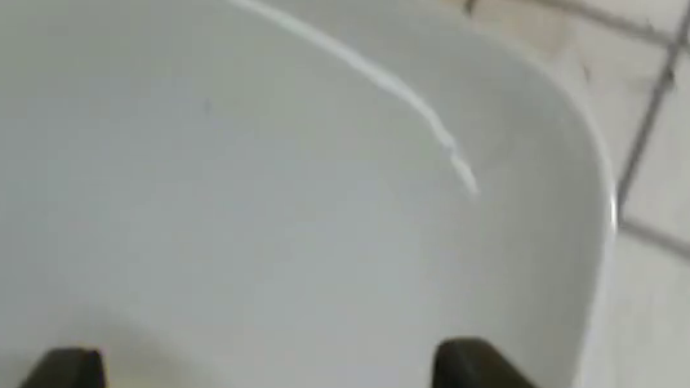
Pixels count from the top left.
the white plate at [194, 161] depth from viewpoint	0.31 metres.
